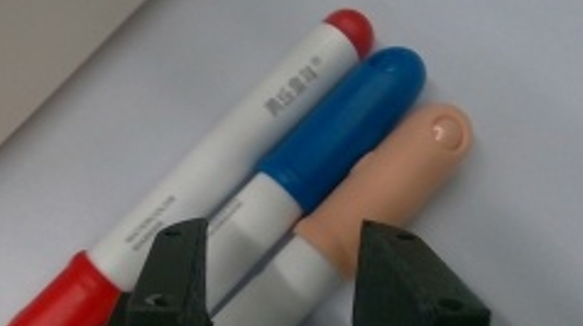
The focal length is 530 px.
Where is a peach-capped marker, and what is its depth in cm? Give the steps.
Position in the image: (398, 175)
Edges: (293, 227), (344, 278)
Apparent span = sqrt((344 - 293)^2 + (278 - 227)^2) = 72 px
Actual span ≈ 1.5 cm
Distance from the camera = focal length * actual span / apparent span = 530 * 1.5 / 72 = 11.0 cm
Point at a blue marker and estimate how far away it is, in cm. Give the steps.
Position in the image: (346, 123)
Edges: (278, 148), (325, 194)
Apparent span = sqrt((325 - 278)^2 + (194 - 148)^2) = 66 px
Actual span ≈ 1.5 cm
Distance from the camera = focal length * actual span / apparent span = 530 * 1.5 / 66 = 12.0 cm
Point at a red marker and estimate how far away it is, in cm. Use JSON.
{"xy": [69, 310], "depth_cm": 12.0}
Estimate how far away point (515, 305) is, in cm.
11.8
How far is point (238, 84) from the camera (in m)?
0.143
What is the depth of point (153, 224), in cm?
12.2
